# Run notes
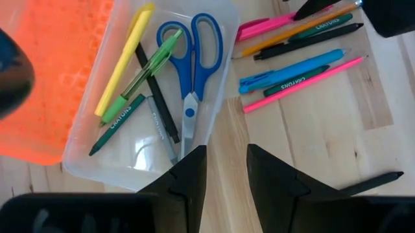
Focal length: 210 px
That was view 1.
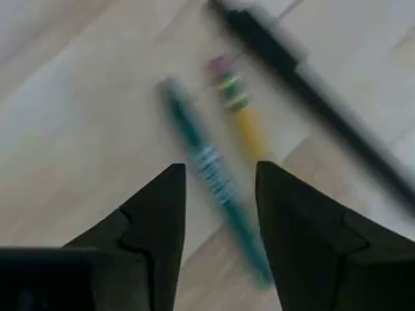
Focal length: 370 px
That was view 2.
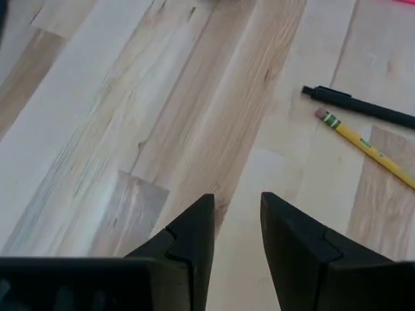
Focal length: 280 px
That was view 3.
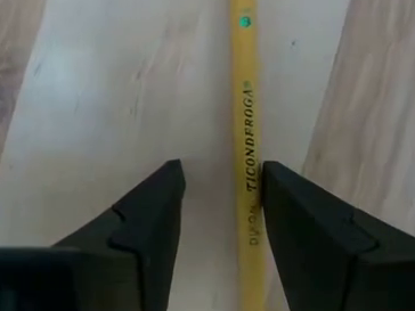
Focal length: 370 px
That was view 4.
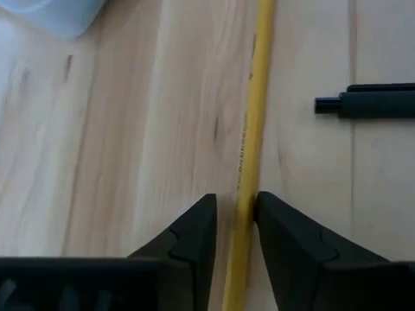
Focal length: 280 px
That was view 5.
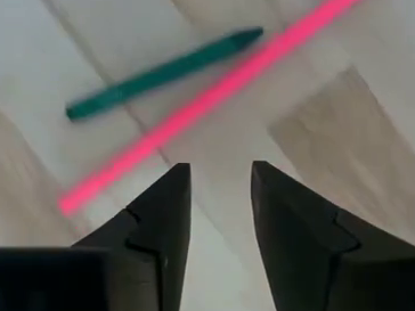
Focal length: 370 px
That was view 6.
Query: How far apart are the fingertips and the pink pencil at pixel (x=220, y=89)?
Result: 60 mm.
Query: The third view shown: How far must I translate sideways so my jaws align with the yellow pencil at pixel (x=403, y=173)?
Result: 138 mm to the right or so.
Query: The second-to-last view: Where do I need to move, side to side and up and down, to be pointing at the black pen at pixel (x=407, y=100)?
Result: Translate 54 mm to the right and 42 mm up.
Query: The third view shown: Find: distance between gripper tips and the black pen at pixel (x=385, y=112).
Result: Looks like 184 mm.
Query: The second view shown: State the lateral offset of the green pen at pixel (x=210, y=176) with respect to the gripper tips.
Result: Best guess: 3 mm to the left.
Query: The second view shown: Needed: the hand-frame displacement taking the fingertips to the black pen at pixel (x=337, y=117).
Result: It's 48 mm to the right, 5 mm up and 41 mm forward.
